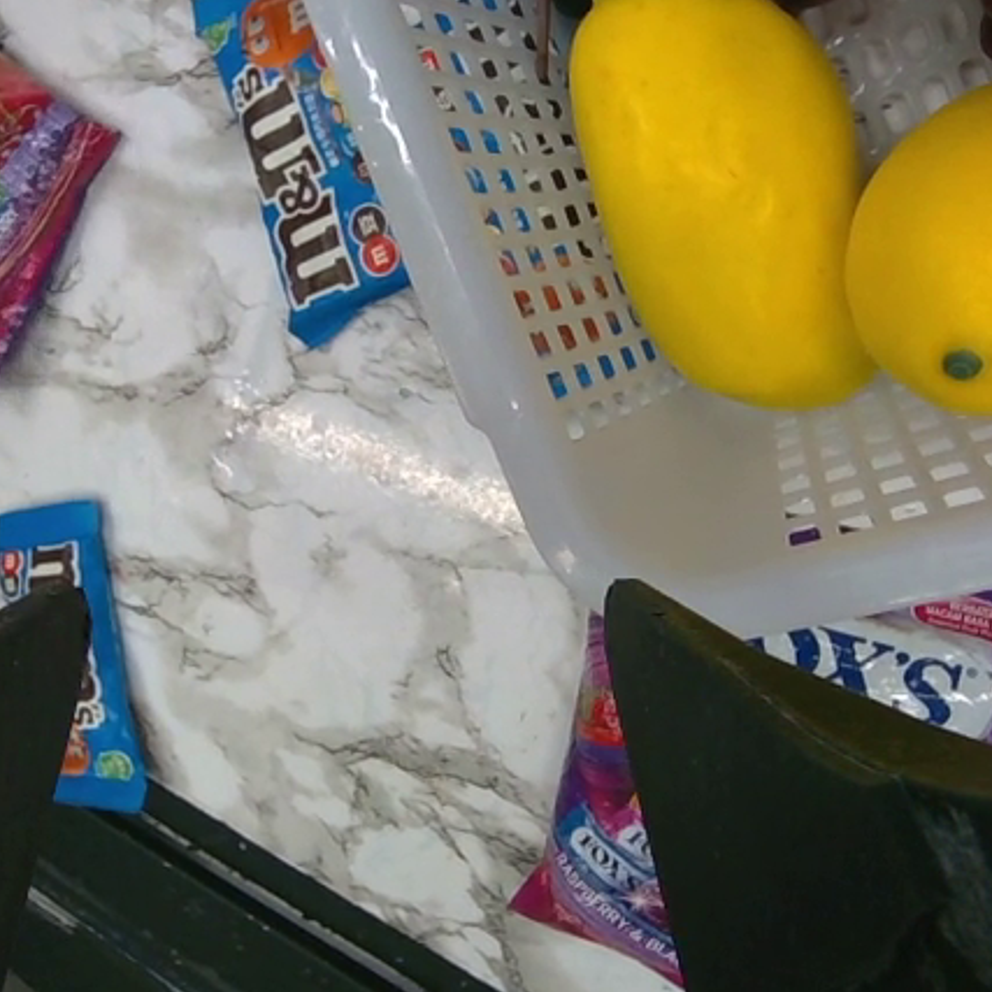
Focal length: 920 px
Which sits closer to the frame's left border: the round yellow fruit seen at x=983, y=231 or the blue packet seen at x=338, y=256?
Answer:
the blue packet
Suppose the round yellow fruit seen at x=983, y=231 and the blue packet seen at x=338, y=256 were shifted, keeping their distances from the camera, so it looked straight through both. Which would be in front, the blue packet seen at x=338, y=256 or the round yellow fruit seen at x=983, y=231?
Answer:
the round yellow fruit
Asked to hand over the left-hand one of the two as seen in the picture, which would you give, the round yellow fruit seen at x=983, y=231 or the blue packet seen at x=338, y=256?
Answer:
the blue packet
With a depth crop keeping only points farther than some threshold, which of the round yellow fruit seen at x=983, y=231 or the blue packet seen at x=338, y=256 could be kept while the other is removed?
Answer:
the blue packet
